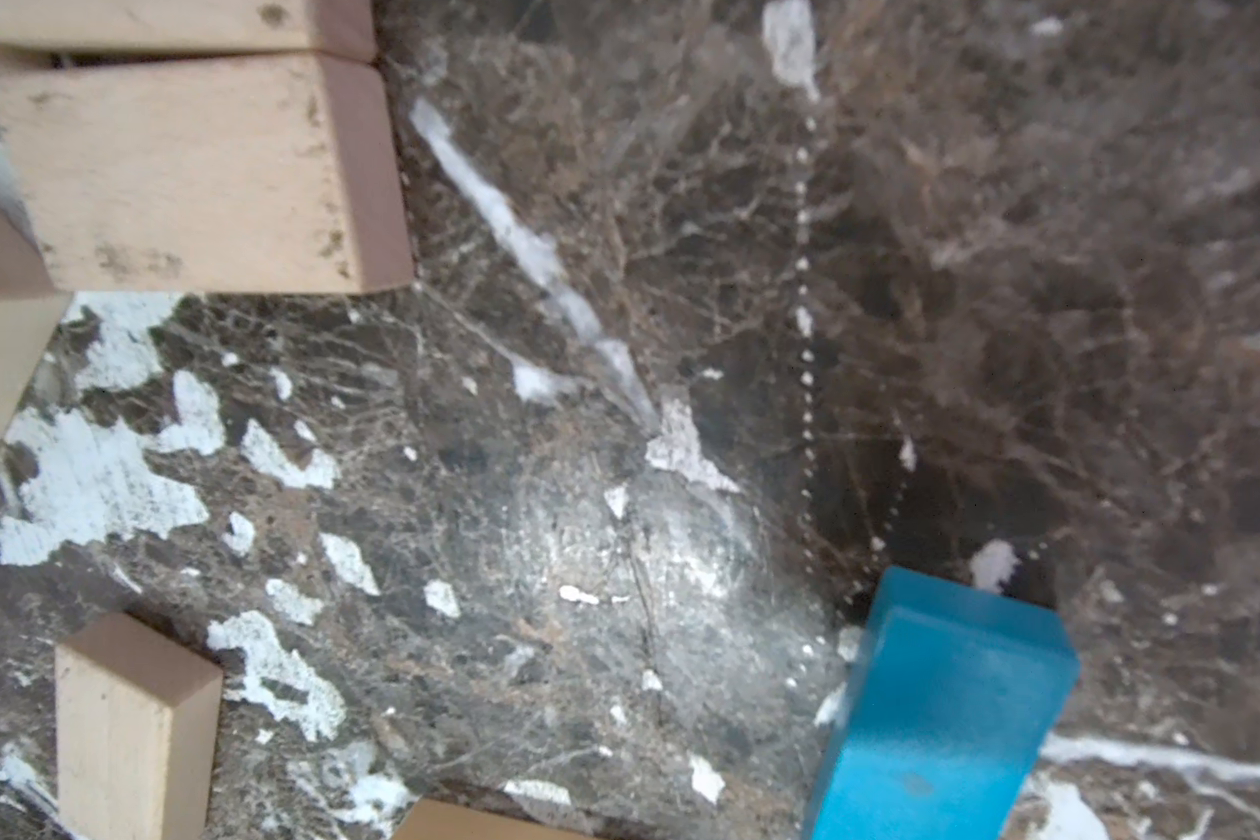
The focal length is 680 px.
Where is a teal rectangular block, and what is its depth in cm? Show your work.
Position in the image: (962, 679)
Edge pixels: (840, 723), (1023, 781)
Apparent span = sqrt((1023 - 840)^2 + (781 - 723)^2) = 192 px
Real span ≈ 3.1 cm
Distance = focal length * real span / apparent span = 680 * 3.1 / 192 = 11.0 cm
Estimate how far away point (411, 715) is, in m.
0.154
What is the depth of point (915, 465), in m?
0.109
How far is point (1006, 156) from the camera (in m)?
0.092
